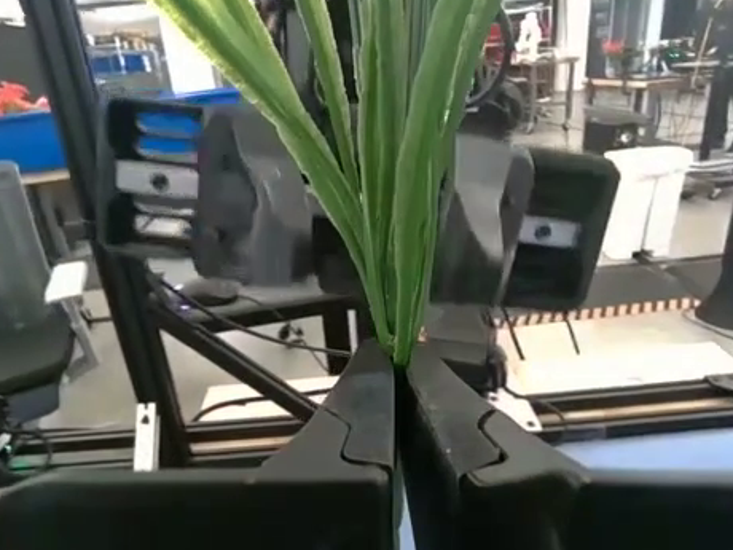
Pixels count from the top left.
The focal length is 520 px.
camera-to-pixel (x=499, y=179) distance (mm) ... 170
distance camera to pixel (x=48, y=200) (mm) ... 2552
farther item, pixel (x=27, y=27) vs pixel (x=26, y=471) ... pixel (x=26, y=471)
